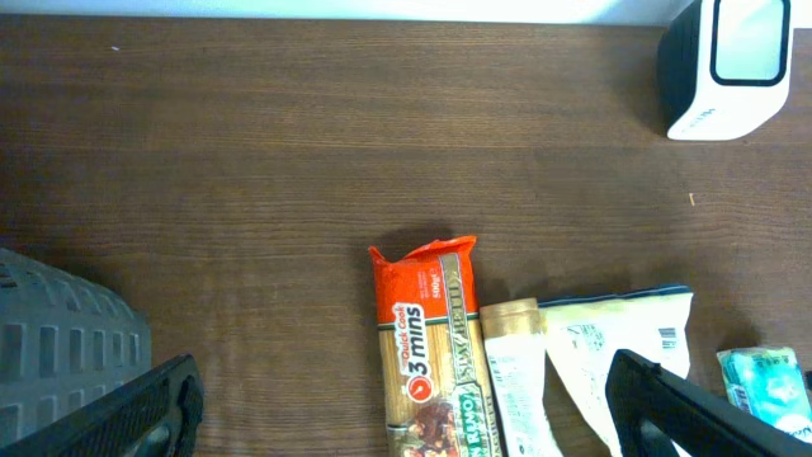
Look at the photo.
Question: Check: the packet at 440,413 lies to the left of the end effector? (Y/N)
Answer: N

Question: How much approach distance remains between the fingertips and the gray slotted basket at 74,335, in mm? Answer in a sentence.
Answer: Ignoring sideways offset, the gray slotted basket at 74,335 is ahead of the fingertips along the gripper's pointing direction by 112mm.

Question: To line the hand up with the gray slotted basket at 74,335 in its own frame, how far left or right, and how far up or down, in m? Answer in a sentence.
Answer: The sideways and vertical offset from the gripper's axis to the gray slotted basket at 74,335 is 0.191m left and 0.086m down.

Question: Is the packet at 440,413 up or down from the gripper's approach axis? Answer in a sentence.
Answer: For pointing at the packet at 440,413, the required vertical shift in the gripper's own frame is down.

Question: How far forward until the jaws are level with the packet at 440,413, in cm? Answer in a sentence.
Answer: Moving straight along its axis, the tool tip reaches the level of the packet at 440,413 after 14.7cm.

